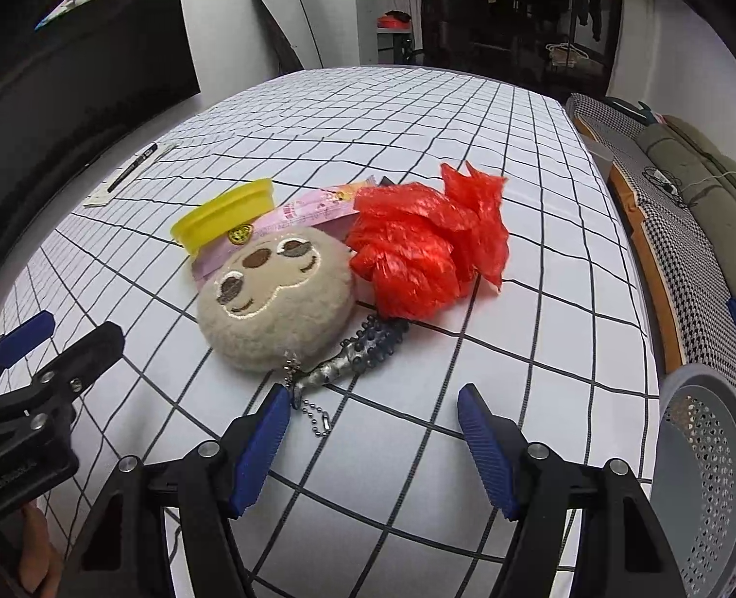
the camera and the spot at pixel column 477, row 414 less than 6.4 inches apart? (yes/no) Yes
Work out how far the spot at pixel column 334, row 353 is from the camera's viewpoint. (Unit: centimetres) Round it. 13 centimetres or so.
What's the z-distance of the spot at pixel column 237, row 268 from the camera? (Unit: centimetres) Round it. The spot at pixel column 237, row 268 sits about 12 centimetres away.
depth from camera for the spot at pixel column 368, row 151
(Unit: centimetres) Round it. About 27 centimetres.
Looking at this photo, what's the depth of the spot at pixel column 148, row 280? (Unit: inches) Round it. Approximately 7 inches.
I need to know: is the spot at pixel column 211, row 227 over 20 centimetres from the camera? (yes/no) No
